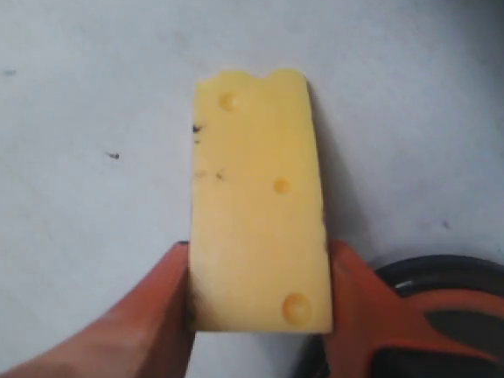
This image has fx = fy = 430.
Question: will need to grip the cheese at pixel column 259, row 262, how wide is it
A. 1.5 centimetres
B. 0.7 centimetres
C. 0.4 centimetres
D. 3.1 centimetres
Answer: D

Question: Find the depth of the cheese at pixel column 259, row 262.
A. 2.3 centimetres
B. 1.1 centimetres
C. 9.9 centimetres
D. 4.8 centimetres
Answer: C

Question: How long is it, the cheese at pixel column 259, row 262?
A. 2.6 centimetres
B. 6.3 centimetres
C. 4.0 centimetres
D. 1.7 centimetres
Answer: B

